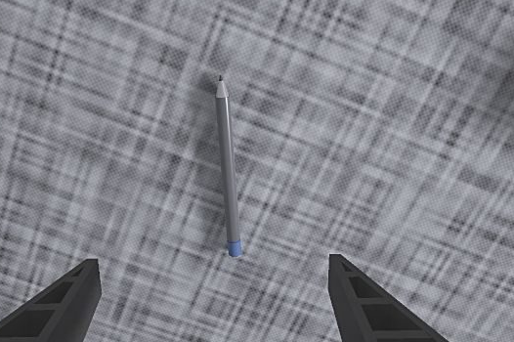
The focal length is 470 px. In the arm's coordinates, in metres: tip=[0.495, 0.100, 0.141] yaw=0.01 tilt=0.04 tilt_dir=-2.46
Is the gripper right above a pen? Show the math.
Pen: pixel (228, 169)
Spot straight below the gripper: (227, 165)
Offset right in the picture: about 0.001 m
Offset up in the picture: about -0.003 m
Picture right, in the arm's axes = (cos(yaw), sin(yaw)) = (cos(0.01), sin(0.01)) = (1.000, 0.010)
Picture up, in the arm's axes = (-sin(yaw), cos(yaw)) = (-0.010, 1.000)
Move = offset right * picture right + offset up * picture up = 0.001 * (1.000, 0.010) + (-0.003) * (-0.010, 1.000) = (0.001, -0.003) m
New position = tip + move = (0.495, 0.100) + (0.001, -0.003) = (0.496, 0.097) m
Length of the move = sqrt(0.001^2 + (-0.003)^2) = 0.003 m
Lined up (within 0.02 m)? 0.003 < 0.02, so yes
